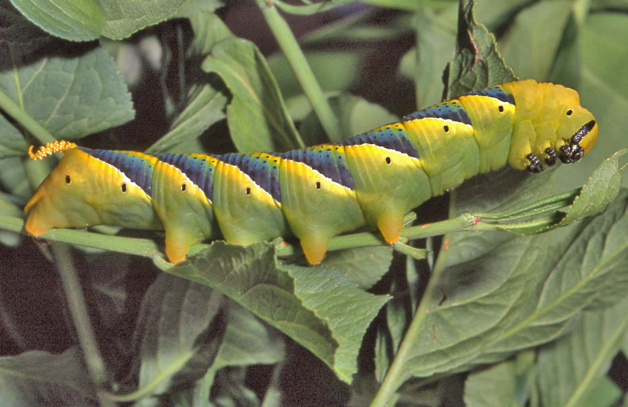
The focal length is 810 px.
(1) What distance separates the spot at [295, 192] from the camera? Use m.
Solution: 0.184m
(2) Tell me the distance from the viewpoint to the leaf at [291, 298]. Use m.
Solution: 0.152m
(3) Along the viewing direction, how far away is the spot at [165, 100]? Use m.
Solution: 0.219m
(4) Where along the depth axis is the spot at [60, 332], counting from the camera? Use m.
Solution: 0.176m
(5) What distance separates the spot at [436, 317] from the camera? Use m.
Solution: 0.198m
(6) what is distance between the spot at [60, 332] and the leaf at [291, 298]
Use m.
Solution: 0.057m
